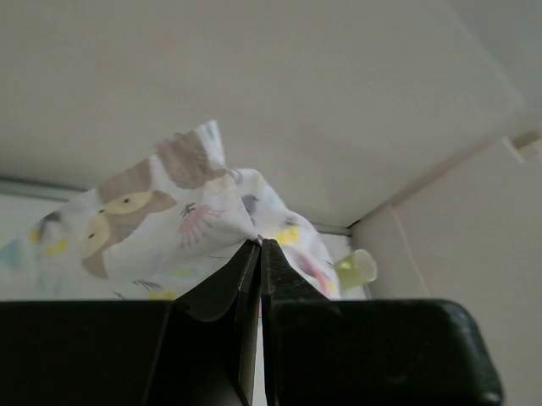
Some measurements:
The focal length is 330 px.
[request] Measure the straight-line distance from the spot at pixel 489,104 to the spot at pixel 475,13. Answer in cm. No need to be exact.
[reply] The distance separating the spot at pixel 489,104 and the spot at pixel 475,13 is roughly 25 cm.
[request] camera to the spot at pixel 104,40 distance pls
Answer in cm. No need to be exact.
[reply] The distance between the lens and the spot at pixel 104,40 is 36 cm.
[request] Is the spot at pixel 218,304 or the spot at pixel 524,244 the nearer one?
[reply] In this photo, of the spot at pixel 218,304 and the spot at pixel 524,244, the one closer to the camera is the spot at pixel 218,304.
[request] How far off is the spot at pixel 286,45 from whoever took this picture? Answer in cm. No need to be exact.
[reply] The distance from the camera to the spot at pixel 286,45 is 42 cm.
